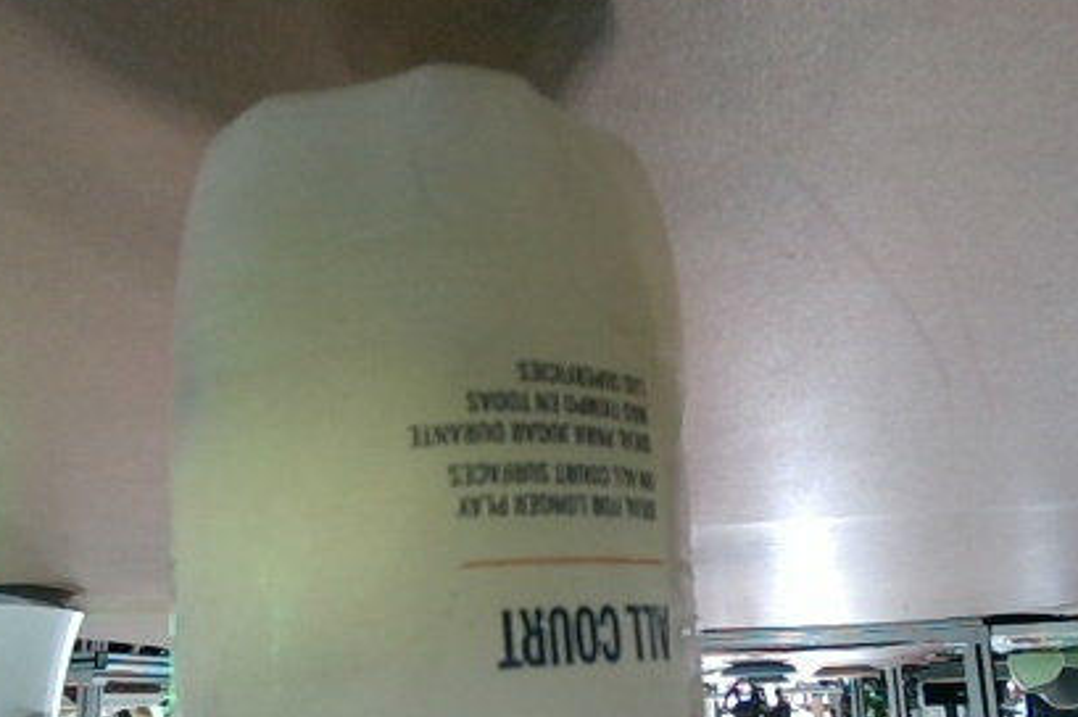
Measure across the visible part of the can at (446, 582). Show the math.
True span ≈ 6.3 cm
Opposite edges: (175, 582), (691, 582)
Apparent span = 691 − 175 = 516 px
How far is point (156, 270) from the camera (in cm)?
22.3
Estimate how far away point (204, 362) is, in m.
0.122
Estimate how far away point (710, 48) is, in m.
0.154
